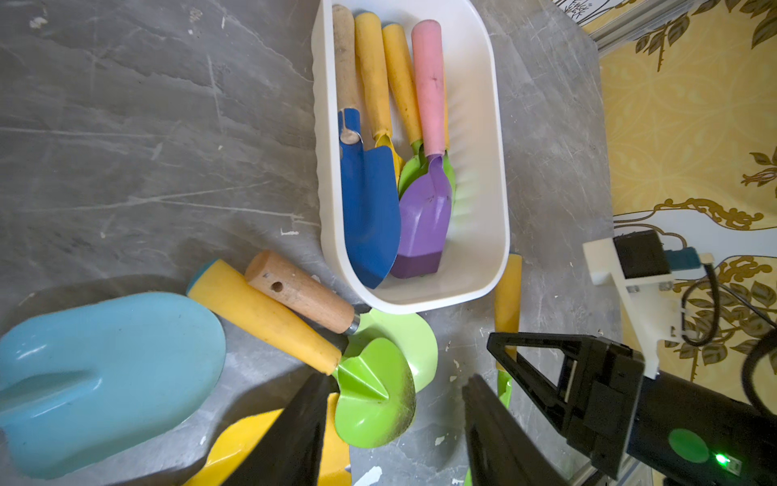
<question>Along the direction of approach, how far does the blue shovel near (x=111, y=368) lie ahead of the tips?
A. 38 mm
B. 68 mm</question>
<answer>A</answer>
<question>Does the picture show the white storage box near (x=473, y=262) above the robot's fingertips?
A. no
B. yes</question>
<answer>B</answer>
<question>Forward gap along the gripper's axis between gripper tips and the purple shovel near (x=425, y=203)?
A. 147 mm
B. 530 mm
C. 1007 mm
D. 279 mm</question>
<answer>A</answer>
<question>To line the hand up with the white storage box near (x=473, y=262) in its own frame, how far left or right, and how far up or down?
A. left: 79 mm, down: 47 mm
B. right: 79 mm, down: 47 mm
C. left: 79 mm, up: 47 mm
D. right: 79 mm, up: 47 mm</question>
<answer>B</answer>
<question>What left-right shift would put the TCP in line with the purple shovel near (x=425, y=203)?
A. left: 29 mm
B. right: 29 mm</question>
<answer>B</answer>
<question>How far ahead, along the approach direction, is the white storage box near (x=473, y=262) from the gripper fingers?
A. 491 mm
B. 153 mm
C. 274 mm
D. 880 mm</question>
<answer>B</answer>
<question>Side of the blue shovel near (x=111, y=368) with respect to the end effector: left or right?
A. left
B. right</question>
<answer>A</answer>
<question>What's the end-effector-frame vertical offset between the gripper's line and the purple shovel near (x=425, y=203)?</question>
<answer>Up: 10 mm</answer>
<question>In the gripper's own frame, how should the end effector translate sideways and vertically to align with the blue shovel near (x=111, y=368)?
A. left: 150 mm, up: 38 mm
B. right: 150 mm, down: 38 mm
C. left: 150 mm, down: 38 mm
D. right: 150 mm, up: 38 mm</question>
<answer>C</answer>
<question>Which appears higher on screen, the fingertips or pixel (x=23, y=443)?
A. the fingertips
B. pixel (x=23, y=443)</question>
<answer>A</answer>
